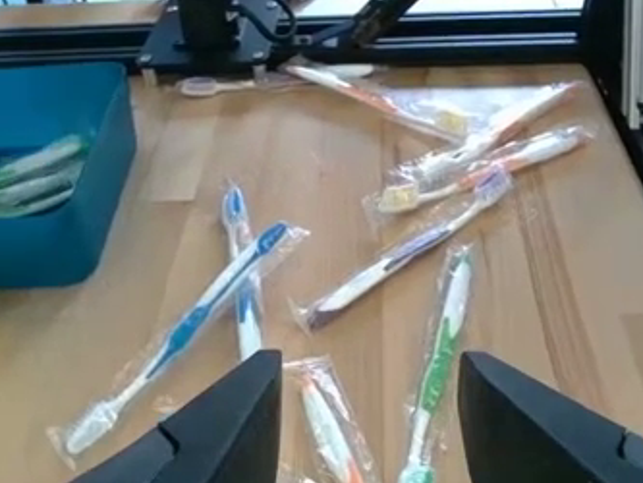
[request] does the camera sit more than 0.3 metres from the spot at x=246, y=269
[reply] Yes.
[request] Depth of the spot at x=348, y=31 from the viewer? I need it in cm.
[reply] Close to 58.1 centimetres.
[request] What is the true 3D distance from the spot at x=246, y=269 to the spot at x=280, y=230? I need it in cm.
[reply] Roughly 3.5 centimetres in a straight line.
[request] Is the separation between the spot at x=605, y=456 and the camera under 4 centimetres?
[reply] No.
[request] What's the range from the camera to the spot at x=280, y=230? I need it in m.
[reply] Maybe 0.408 metres.
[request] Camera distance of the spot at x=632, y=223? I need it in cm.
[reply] The depth is 43.1 centimetres.
